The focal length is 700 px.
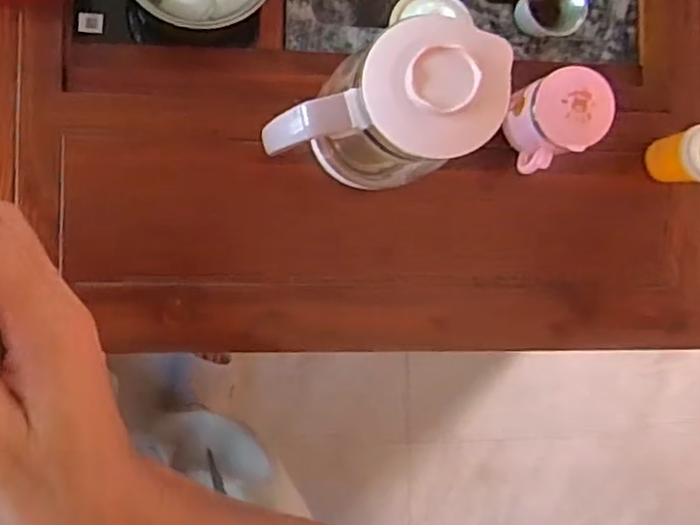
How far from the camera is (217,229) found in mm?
701

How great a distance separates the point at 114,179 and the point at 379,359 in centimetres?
89.6

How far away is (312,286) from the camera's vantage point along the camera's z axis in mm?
732

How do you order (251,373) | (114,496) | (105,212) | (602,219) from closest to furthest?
(114,496)
(105,212)
(602,219)
(251,373)

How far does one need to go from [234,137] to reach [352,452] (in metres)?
0.937

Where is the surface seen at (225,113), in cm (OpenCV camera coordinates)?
(-13.4, -15.7, 71.2)

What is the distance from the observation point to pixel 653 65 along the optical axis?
842mm

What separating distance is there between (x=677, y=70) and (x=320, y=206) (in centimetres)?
43.5

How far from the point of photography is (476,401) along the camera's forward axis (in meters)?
1.528

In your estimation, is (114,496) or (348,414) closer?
(114,496)

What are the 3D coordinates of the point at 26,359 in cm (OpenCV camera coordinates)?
(-11.9, 3.5, 24.4)

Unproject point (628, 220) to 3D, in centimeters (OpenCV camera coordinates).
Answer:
(29.2, -4.9, 80.8)

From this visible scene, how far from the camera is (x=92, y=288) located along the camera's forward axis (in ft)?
2.155

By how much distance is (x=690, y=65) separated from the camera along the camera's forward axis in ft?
2.694

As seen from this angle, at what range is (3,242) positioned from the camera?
0.245 m

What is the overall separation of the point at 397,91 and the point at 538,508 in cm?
123.8

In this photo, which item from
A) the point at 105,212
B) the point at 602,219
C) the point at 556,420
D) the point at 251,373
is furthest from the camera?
the point at 556,420

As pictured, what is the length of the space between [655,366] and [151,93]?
128.6cm

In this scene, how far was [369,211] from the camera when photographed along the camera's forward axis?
741 mm

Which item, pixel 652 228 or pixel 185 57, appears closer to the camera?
pixel 185 57

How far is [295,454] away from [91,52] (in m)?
0.969

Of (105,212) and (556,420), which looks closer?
(105,212)

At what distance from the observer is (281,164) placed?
706mm
